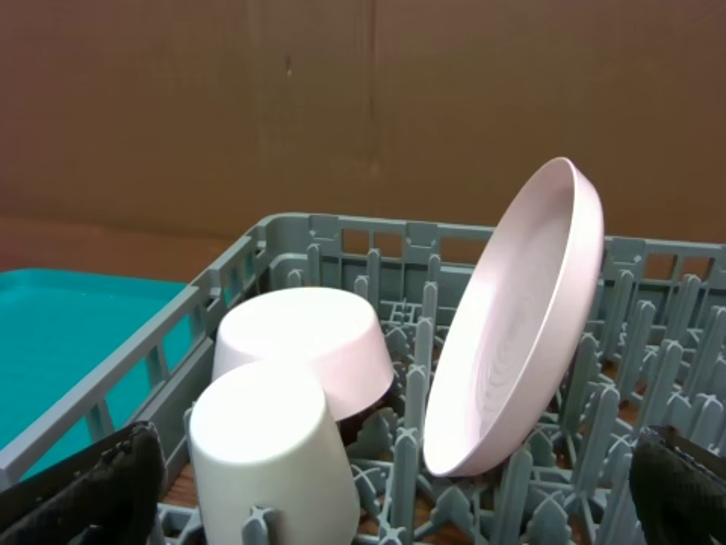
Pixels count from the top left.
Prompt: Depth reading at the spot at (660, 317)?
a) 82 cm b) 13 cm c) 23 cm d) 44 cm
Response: d

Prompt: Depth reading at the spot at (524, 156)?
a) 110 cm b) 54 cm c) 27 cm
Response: b

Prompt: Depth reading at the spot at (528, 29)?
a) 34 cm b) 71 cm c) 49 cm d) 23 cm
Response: c

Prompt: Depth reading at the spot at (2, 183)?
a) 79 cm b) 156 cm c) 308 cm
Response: a

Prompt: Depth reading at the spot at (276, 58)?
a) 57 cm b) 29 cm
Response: a

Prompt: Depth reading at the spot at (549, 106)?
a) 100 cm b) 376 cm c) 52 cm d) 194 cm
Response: c

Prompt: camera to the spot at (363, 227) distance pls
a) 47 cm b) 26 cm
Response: a

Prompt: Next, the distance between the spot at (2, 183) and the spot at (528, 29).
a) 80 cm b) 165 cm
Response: a

